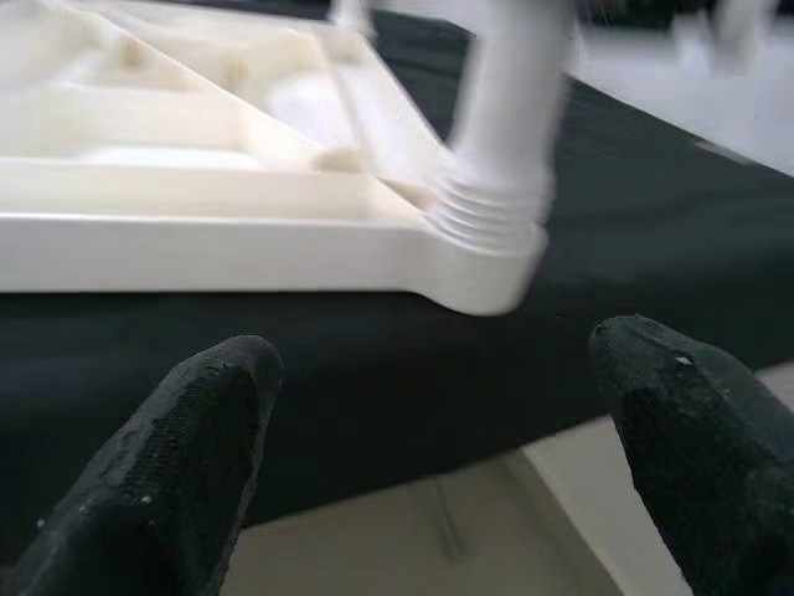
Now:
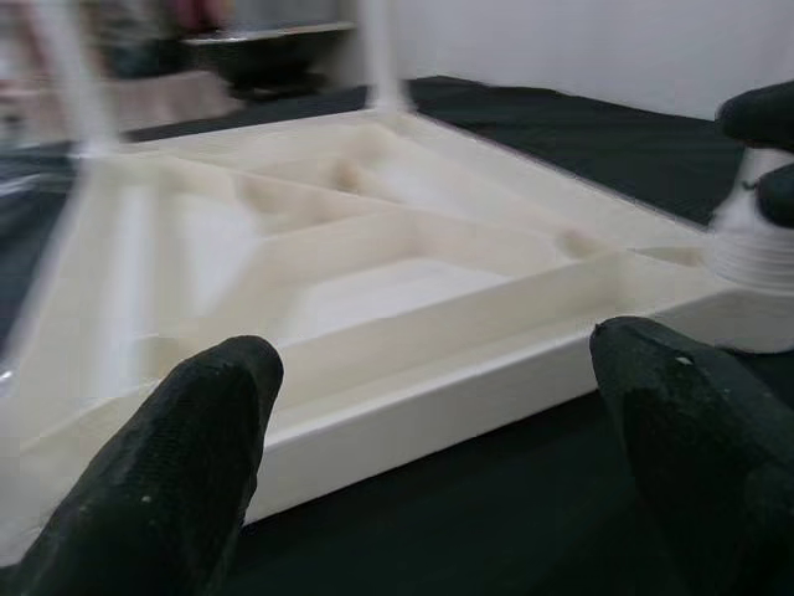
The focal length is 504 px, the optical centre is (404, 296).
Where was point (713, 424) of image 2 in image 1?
on the gripper
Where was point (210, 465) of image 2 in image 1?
on the gripper
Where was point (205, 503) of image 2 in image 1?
on the gripper
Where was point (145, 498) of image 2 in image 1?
on the gripper
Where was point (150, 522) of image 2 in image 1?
on the gripper
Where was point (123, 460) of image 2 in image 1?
on the gripper
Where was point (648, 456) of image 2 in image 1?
on the gripper
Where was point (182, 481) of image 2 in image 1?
on the gripper
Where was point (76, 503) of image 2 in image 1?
on the gripper
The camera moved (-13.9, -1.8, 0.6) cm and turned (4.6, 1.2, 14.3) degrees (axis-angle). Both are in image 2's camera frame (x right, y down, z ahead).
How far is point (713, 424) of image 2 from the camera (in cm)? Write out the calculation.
Same point in image 1: it moves with the camera, so can't triangulate
Estimated depth ≈ 6.6 cm
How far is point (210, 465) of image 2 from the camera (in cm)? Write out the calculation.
Same point in image 1: it moves with the camera, so can't triangulate
Estimated depth ≈ 6.9 cm
